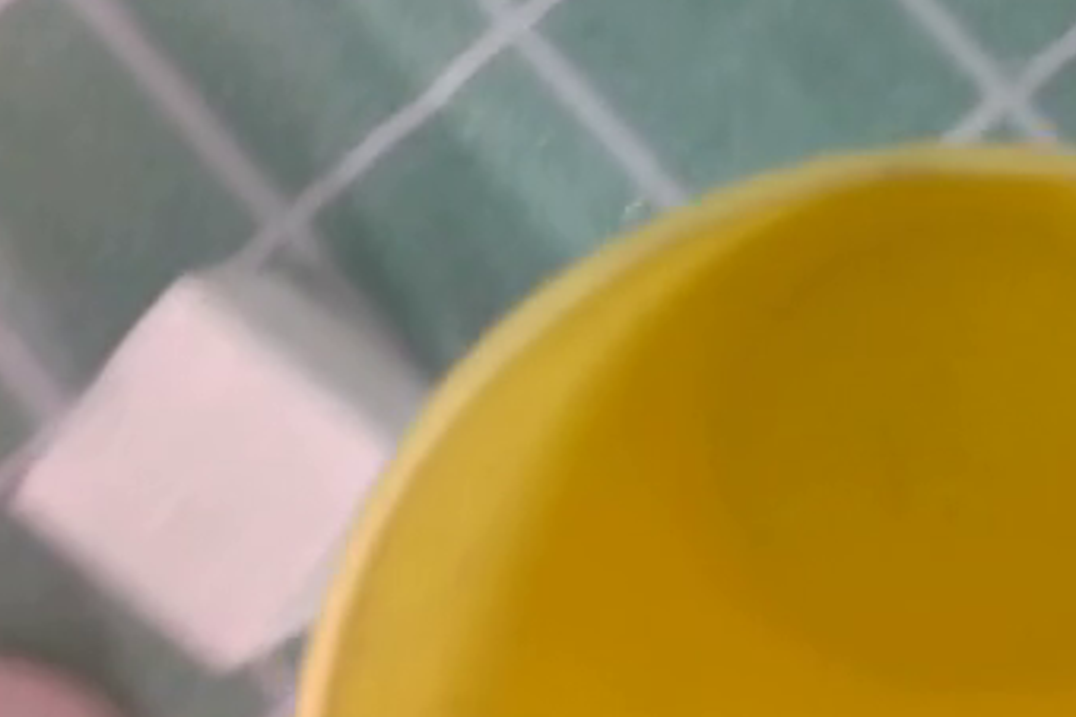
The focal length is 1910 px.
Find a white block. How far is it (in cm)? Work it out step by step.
Location: (214, 464)
Endpoints: (130, 601), (337, 312)
Span in pixels = √((337 - 130)² + (601 - 312)²) = 355 px
True span ≈ 4.5 cm
Distance = focal length × true span / span in pixels = 1910 × 4.5 / 355 = 24.2 cm
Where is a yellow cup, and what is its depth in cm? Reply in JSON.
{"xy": [963, 582], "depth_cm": 16.3}
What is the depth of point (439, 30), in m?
0.269
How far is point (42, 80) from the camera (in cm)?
27.7
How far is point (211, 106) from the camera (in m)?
0.273
